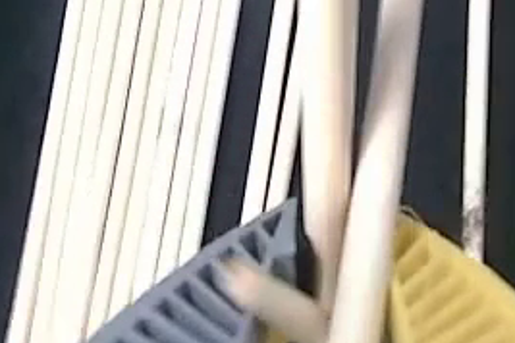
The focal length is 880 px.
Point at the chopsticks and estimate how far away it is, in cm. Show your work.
Location: (161, 27)
Edge pixels: (60, 47), (227, 76)
Span in the image = √((227 - 60)² + (76 - 47)²) = 169 px
True span ≈ 5.0 cm
Depth = focal length · true span / span in the image = 880 · 5.0 / 169 = 26.0 cm
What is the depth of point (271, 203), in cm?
24.3
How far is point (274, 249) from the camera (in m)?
0.120
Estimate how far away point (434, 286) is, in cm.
11.5
